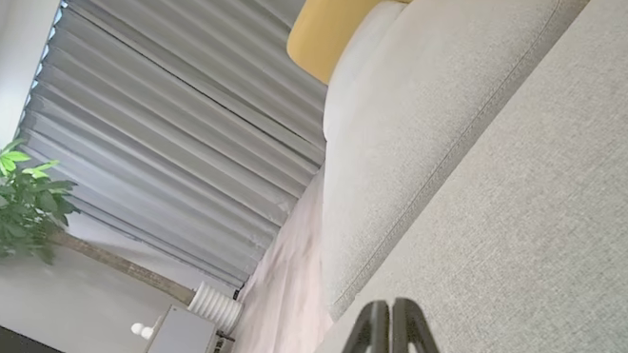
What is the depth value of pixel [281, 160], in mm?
3997
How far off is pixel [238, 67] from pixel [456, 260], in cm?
366.9
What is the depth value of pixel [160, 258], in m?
4.209
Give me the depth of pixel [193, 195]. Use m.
4.118
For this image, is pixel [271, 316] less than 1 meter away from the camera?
No
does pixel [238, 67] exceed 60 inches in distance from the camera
Yes
